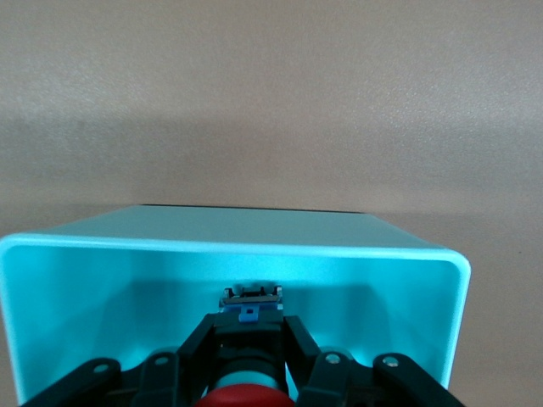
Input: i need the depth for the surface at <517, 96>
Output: 15.4 cm
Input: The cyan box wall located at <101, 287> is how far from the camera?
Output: 14.7 cm
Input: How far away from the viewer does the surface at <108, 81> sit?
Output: 15.4 cm
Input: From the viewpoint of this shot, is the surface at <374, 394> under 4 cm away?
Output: No
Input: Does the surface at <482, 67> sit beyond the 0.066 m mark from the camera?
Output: Yes
